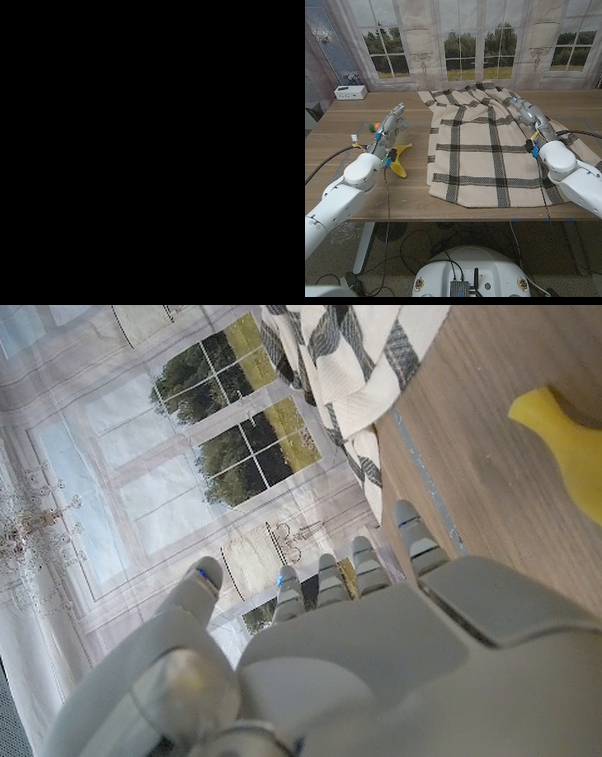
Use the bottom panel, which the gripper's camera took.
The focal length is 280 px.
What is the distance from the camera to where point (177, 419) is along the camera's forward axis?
59.9cm

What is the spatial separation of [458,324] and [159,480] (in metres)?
0.57

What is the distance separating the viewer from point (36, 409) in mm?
612

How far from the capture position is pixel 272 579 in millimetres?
557

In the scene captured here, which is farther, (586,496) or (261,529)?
(261,529)

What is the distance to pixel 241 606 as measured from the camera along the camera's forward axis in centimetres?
55.2

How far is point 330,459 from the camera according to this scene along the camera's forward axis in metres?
0.58

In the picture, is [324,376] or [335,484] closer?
[324,376]

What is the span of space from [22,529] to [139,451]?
0.30 m

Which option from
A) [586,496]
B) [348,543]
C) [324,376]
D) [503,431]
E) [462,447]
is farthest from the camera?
[348,543]

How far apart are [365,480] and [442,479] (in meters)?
0.24

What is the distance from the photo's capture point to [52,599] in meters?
0.56

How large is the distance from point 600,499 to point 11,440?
928 millimetres

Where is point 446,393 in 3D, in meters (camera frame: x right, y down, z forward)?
(0.105, -0.092, 0.210)

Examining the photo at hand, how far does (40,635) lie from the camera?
552mm

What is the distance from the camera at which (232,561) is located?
1.846ft

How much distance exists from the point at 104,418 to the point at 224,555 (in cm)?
39.0

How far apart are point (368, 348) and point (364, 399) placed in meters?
0.06

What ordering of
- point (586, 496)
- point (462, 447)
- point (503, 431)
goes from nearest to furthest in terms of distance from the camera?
1. point (586, 496)
2. point (503, 431)
3. point (462, 447)

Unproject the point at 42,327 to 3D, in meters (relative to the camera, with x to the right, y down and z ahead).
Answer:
(-0.598, -0.431, 0.629)

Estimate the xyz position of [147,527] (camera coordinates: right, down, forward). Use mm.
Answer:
(-325, -6, 575)

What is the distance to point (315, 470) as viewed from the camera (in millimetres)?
582

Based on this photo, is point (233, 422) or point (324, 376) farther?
point (233, 422)
